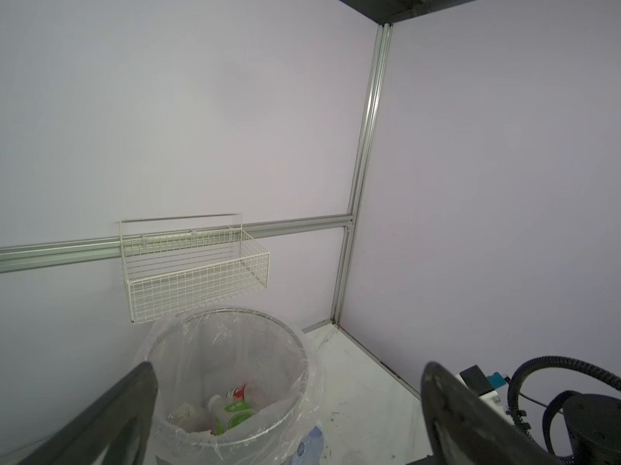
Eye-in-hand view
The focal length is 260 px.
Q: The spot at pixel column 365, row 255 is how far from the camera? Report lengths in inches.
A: Close to 37.4 inches.
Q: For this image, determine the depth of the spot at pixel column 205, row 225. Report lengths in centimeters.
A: About 61.7 centimeters.
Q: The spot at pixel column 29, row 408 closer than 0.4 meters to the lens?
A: No.
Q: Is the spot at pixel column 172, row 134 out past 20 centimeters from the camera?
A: Yes.
